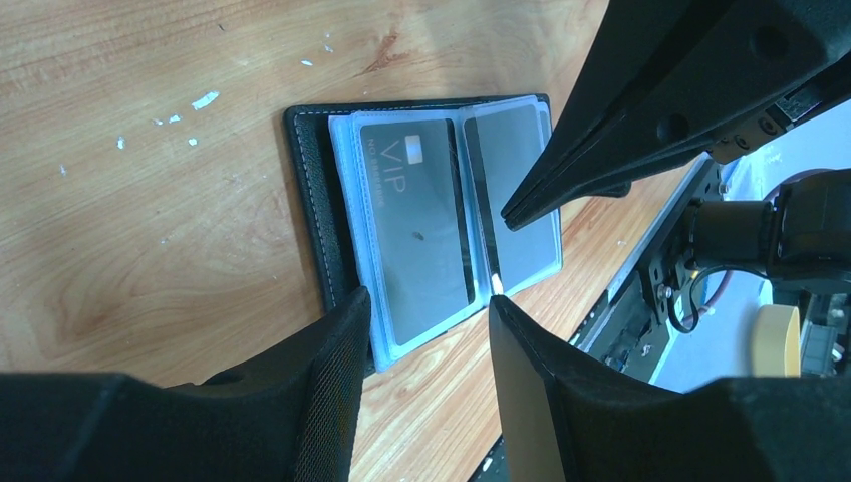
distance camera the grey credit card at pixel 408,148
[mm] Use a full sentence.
From where the picture was taken, the grey credit card at pixel 408,148 is about 171 mm away.
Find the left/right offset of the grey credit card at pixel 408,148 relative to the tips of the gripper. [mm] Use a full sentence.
Lining my fingers up with the grey credit card at pixel 408,148 takes a sideways move of 10 mm left.
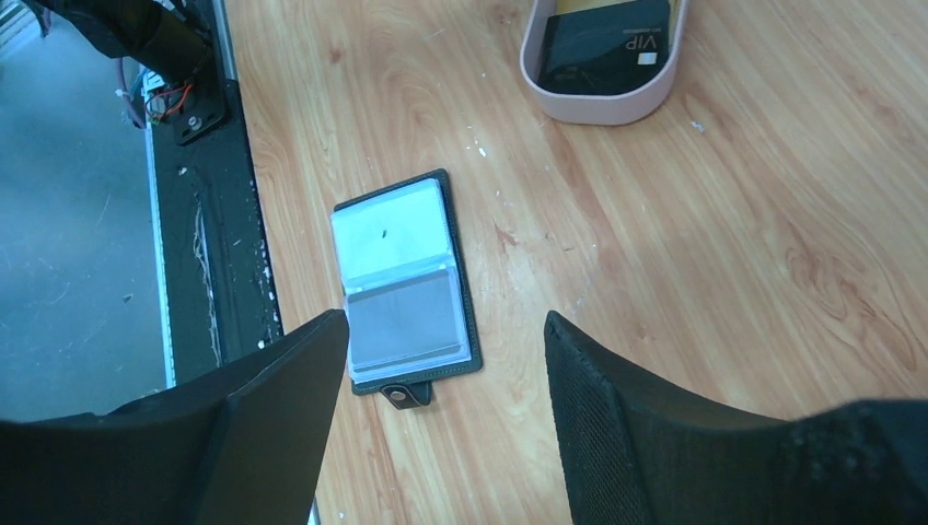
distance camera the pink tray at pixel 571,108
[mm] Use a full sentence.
From where the picture was taken, the pink tray at pixel 571,108 is about 320 mm away.
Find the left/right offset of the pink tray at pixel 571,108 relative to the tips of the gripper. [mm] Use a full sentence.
Lining my fingers up with the pink tray at pixel 571,108 takes a sideways move of 81 mm right.
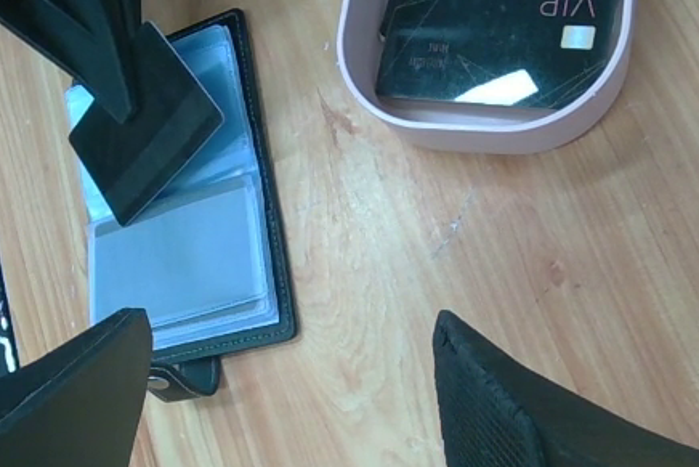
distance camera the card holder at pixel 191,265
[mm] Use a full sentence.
From where the picture was taken, the card holder at pixel 191,265 is about 307 mm away.
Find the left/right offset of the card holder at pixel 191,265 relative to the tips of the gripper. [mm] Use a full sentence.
Lining my fingers up with the card holder at pixel 191,265 takes a sideways move of 48 mm left.
